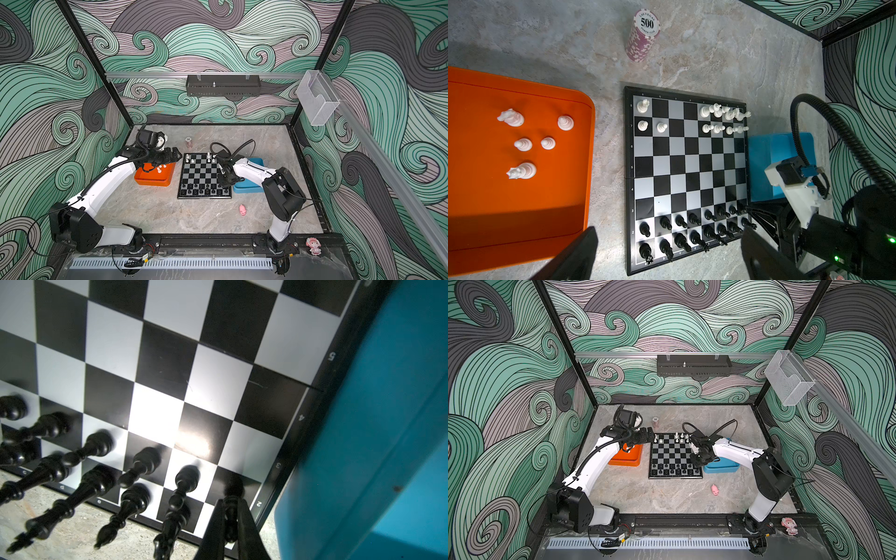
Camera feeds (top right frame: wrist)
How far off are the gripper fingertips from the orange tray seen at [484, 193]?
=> 24.7 centimetres
